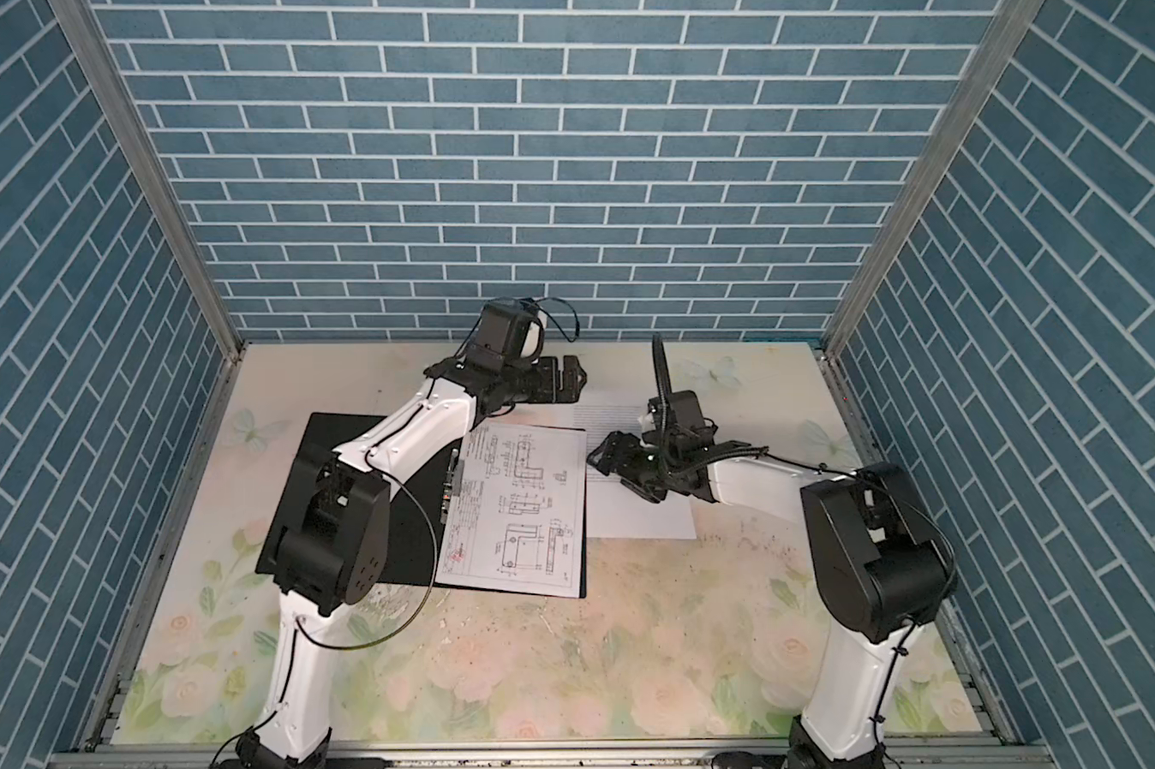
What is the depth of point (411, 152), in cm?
97.4
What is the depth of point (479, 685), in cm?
83.6
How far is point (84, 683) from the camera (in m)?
0.842
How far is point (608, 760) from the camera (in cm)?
78.5
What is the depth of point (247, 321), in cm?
124.8
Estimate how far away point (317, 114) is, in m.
0.928
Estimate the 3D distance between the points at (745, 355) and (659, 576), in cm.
52.5
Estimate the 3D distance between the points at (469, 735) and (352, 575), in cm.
36.9
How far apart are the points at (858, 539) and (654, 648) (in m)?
0.419
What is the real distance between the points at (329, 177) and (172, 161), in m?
0.243
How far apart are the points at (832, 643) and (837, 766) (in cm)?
15.1
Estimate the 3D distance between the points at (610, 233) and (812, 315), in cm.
46.6
